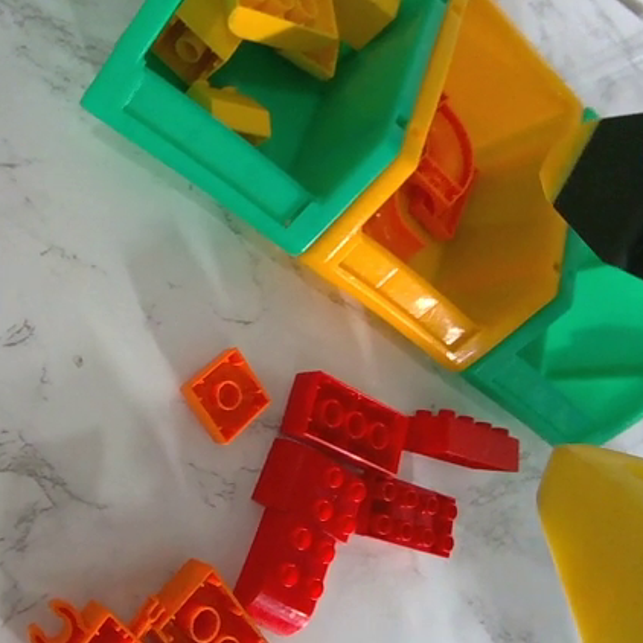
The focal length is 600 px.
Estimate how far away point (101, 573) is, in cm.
23.8
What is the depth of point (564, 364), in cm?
40.3
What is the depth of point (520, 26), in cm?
49.6
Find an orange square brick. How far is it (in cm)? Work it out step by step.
Position in the image: (227, 395)
Edge pixels: (205, 367), (248, 424)
Size in pixels = sqrt((248 - 205)**2 + (424 - 367)**2) = 71 px
Physical size ~ 3.4 cm
Distance = focal length * physical size / size in pixels = 600 * 3.4 / 71 = 28.7 cm
